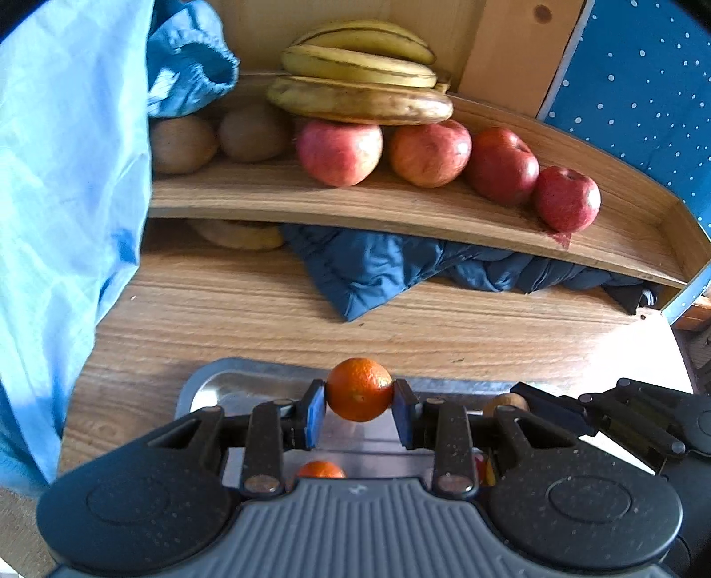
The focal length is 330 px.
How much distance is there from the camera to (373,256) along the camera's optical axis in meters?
0.249

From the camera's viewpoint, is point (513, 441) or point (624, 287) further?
point (624, 287)

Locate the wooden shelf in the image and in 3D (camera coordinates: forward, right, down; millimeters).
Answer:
[400, 209], at (239, 31, -74)

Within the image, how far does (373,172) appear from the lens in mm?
258

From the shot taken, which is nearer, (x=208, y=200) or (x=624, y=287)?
(x=208, y=200)

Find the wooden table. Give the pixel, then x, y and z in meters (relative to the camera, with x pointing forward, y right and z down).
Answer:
(222, 307), at (0.246, -0.108, 0.000)

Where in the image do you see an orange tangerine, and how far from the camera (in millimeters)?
(359, 389), 133 millimeters

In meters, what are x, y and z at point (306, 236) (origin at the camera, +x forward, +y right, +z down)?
(0.262, -0.043, -0.058)

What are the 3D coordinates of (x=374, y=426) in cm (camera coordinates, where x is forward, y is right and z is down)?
(21.2, 1.1, 8.0)

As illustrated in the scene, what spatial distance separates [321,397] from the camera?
12.5cm

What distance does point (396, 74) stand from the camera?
0.192m

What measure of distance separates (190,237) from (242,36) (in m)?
0.196

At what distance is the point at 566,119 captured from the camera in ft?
0.810

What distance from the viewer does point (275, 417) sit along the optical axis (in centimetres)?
8.5

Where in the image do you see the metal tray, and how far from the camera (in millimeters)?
(213,383), 199 millimeters

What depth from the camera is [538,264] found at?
28.3cm

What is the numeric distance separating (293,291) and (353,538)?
0.755 feet

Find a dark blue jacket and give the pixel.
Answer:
[391,267]

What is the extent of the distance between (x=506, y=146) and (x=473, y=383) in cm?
19.1

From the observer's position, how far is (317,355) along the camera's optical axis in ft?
0.780

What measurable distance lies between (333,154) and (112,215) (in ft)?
0.550

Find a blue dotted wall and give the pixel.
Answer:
(645, 89)

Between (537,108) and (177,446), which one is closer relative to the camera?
(177,446)
